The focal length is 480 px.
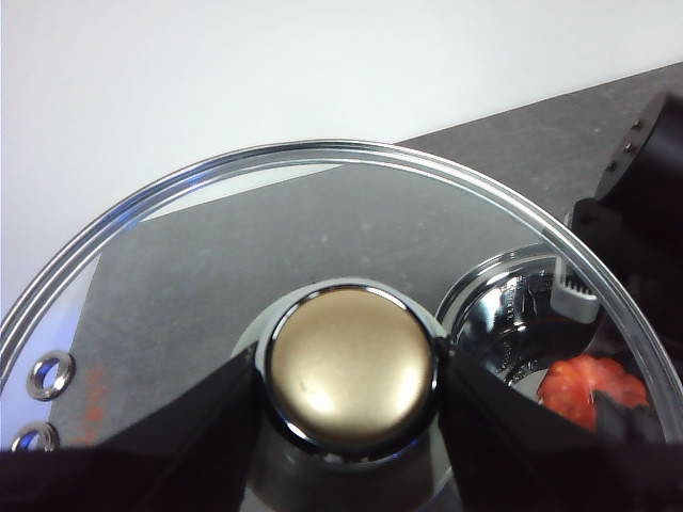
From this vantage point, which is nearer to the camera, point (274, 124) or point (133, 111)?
point (133, 111)

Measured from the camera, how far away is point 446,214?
2.330 ft

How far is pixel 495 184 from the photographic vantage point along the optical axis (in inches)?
7.28

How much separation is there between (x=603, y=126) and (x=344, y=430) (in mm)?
849

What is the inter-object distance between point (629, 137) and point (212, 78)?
64.4cm

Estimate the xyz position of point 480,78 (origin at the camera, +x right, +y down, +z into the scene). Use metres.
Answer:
(0.225, -0.306, 0.834)

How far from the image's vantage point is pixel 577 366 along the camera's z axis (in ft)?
1.23

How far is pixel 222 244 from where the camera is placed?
0.77m

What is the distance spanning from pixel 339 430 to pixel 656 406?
12.2cm

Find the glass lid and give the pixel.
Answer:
(321, 223)

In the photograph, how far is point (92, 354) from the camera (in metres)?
0.64

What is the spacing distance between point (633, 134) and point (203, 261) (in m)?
0.63

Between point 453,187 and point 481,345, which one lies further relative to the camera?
point 481,345

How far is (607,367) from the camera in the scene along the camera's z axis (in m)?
0.37

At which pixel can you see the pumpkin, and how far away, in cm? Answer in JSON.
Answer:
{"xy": [592, 386], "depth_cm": 36.0}

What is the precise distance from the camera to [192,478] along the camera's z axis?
81mm

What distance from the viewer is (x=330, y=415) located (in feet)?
0.33

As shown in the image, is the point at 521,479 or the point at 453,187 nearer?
the point at 521,479

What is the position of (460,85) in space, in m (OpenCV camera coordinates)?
(0.191, -0.294, 0.835)
